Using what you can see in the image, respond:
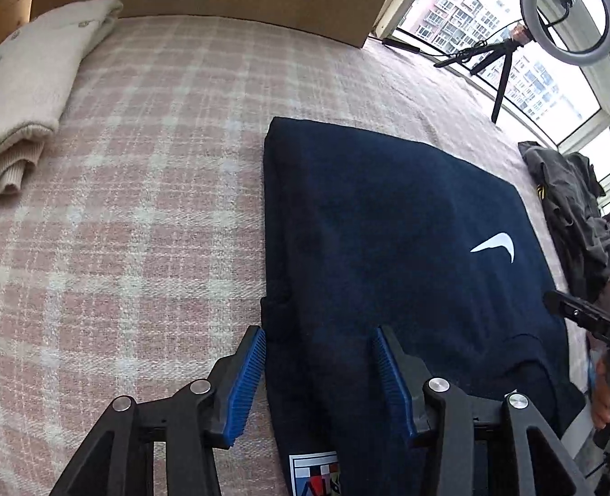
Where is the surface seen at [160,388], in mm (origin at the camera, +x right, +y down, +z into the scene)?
(-75, 70, 115)

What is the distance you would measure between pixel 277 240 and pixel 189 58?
0.756 feet

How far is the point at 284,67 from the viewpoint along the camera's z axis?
0.872 ft

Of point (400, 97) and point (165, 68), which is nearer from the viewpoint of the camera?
point (165, 68)

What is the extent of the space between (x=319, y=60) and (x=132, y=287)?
1.085ft

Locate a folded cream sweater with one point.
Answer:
(21, 92)

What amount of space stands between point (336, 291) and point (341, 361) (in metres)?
0.04

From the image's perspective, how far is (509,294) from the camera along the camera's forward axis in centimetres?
18.4

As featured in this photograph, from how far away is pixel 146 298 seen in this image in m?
0.13

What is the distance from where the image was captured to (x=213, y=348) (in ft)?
0.44

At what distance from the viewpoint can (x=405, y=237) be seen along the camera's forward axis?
168 millimetres

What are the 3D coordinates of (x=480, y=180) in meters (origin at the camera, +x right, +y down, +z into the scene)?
(0.184, -0.074, 0.246)

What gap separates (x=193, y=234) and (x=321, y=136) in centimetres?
11.0

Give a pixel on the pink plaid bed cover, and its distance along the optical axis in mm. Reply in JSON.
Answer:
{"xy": [143, 223], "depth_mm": 148}

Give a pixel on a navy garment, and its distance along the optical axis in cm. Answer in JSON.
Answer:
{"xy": [393, 241], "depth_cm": 16.4}

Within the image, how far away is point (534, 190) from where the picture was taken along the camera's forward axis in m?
0.39

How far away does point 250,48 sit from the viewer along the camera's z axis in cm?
26.3

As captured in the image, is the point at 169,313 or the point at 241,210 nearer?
the point at 169,313

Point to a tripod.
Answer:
(565,14)

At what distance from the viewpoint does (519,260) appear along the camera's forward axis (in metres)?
0.21
